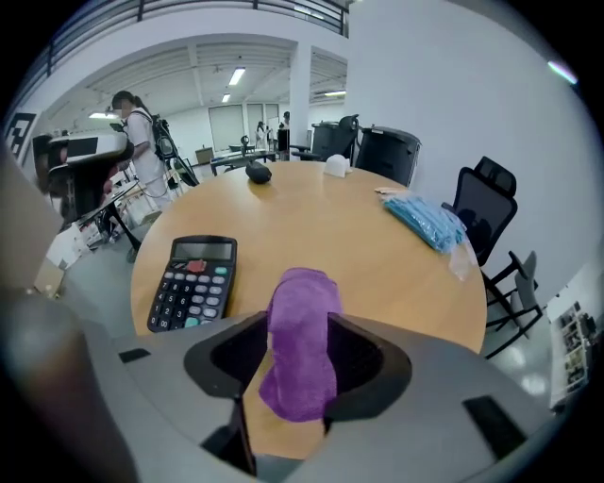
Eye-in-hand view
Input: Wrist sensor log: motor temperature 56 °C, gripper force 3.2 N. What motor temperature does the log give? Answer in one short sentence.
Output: The motor temperature is 56 °C.
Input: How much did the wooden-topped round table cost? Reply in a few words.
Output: Can't tell from the photo.
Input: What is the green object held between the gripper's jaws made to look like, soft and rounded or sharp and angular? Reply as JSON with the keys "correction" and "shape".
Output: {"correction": "the object between the jaws is purple, not green", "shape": "soft and rounded"}
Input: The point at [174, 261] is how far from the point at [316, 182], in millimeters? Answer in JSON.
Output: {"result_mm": 476}
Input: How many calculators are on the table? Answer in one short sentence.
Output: There is one calculator on the table.
